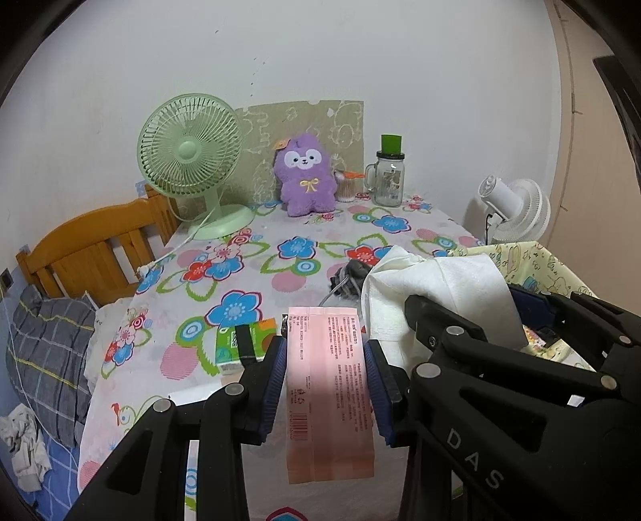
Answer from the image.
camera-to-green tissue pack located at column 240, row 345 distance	251 mm.
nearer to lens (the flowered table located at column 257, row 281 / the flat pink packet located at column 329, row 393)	The flat pink packet.
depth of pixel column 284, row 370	110 mm.
